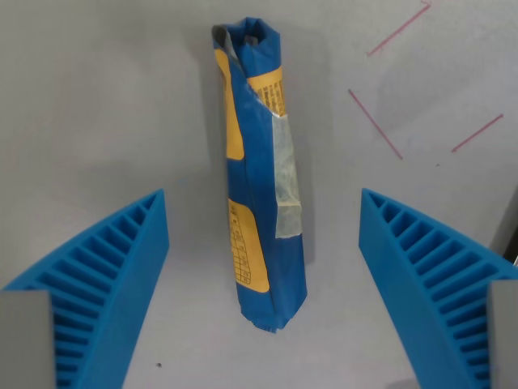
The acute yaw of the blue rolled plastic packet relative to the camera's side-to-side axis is 85 deg.
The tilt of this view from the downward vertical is 23 deg.
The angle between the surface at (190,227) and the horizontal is 0 deg.
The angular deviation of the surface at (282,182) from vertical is 63 deg.
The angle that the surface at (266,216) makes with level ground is 18 deg.
